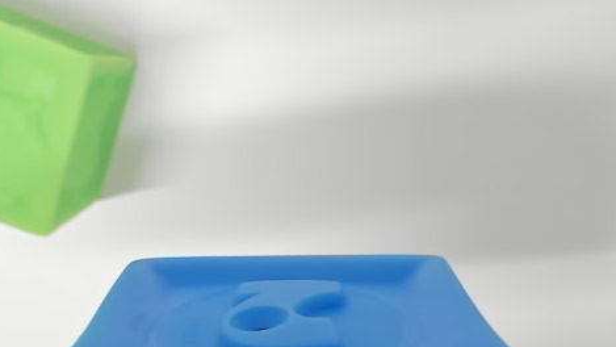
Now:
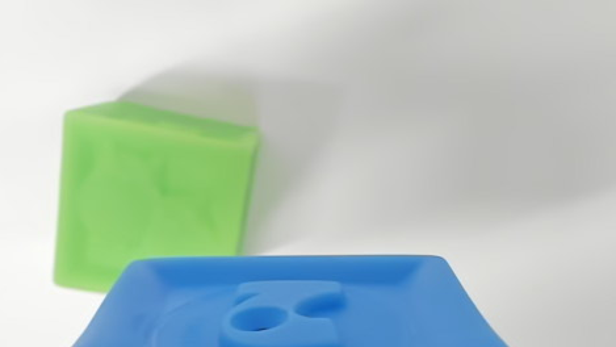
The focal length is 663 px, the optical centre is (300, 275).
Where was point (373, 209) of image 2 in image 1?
[246, 166]
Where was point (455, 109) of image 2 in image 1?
[341, 76]
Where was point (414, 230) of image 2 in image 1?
[285, 195]
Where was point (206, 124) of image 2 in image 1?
[73, 38]
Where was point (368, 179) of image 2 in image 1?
[244, 133]
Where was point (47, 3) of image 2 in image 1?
out of view
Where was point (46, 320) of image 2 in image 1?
out of view
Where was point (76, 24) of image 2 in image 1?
out of view
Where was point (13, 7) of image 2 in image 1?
out of view
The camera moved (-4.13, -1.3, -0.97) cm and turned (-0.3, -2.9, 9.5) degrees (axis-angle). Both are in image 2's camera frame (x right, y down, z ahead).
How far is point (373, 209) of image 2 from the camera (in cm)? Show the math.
Same point in image 1: (246, 166)
Lens distortion: small
Without the rotation = (246, 166) rotated by (0.3, 2.9, -9.5) degrees = (262, 170)
Shift in x = 262 − 373 = -111 px
Pixels from centre = 262 − 300 = -38 px
Depth = (focal length × move right − pixels from centre × move ahead) ÷ shift = (663 × (-4.13) − (-38) × (-0.97)) ÷ (-111) = (-2738.19 − 36.86) ÷ (-111) = -2775.05 ÷ (-111) = 25.0 cm
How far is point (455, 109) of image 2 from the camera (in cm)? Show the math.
Same point in image 1: (341, 76)
Lens distortion: small
Without the rotation = (341, 76) rotated by (0.3, 2.9, -9.5) degrees = (341, 65)
Shift in x = 341 − 455 = -114 px
Pixels from centre = 341 − 300 = 41 px
Depth = (focal length × move right − pixels from centre × move ahead) ÷ shift = (663 × (-4.13) − 41 × (-0.97)) ÷ (-114) = (-2738.19 − (-39.77)) ÷ (-114) = -2698.42 ÷ (-114) = 23.7 cm
